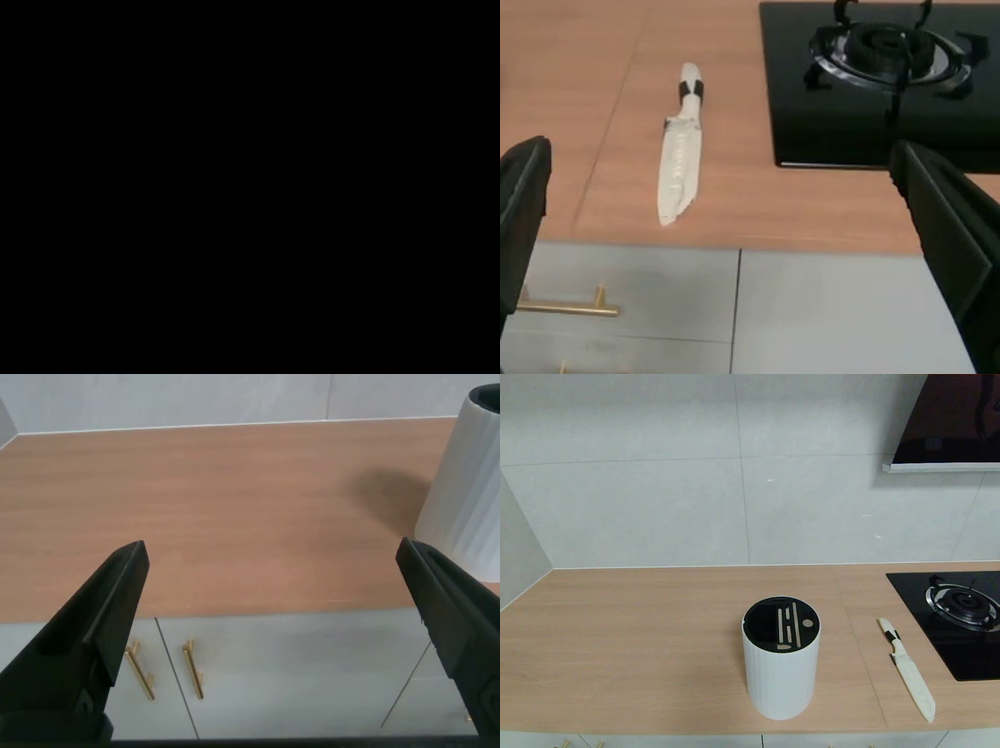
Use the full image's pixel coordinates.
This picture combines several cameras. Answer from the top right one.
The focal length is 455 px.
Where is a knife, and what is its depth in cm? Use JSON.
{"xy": [680, 162], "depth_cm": 47.5}
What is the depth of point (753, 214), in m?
0.442
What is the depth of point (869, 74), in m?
0.597
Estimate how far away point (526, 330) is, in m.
0.623
